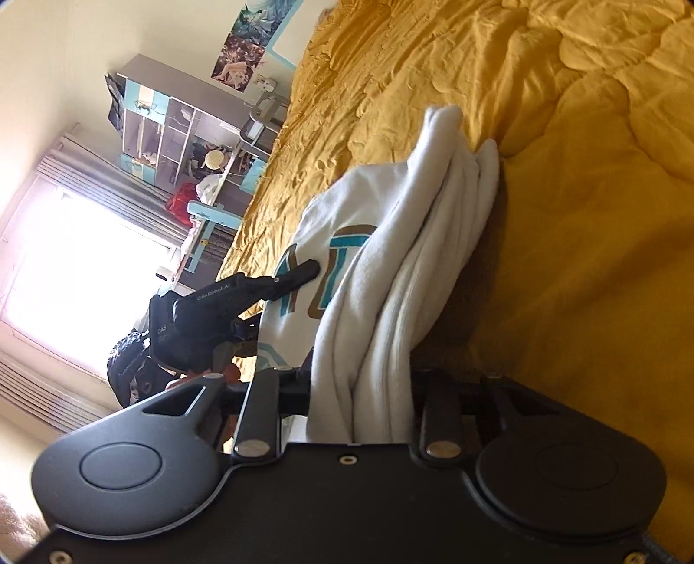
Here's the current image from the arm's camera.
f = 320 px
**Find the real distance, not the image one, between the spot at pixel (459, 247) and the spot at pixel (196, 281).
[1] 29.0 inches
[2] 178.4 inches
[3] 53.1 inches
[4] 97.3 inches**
[4] 97.3 inches

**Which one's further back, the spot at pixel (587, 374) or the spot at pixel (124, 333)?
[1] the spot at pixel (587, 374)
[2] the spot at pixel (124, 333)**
[2] the spot at pixel (124, 333)

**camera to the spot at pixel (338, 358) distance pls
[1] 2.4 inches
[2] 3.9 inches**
[2] 3.9 inches

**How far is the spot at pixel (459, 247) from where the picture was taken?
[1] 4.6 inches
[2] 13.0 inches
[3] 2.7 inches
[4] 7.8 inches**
[1] 4.6 inches

